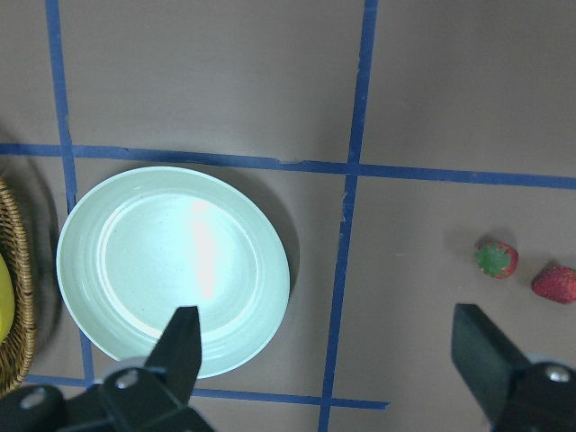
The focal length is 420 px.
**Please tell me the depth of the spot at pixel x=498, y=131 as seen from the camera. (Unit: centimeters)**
33.4 cm.

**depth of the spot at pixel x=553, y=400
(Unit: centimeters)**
9.1 cm.

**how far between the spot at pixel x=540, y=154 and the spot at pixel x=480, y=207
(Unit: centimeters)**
6.2 cm.

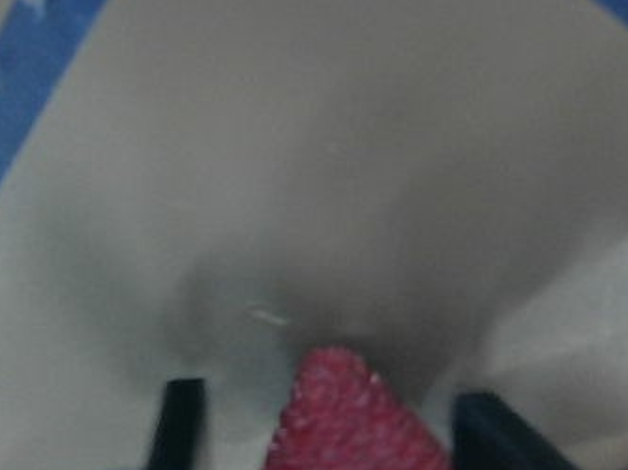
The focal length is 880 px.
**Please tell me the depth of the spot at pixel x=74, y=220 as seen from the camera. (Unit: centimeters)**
13.0 cm.

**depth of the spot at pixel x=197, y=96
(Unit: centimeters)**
11.4 cm.

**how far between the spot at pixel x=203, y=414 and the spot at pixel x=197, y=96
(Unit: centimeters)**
5.7 cm.

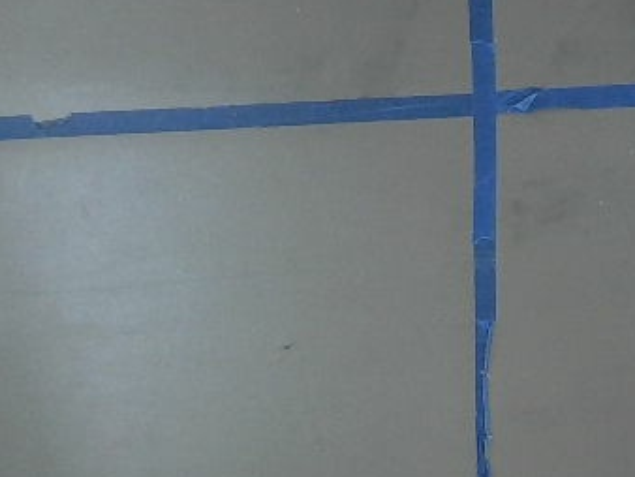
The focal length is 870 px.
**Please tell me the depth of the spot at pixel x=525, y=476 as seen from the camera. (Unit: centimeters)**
42.3 cm.

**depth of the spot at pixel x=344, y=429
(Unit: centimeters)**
41.9 cm.

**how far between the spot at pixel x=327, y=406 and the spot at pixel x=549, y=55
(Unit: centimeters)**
19.0 cm.

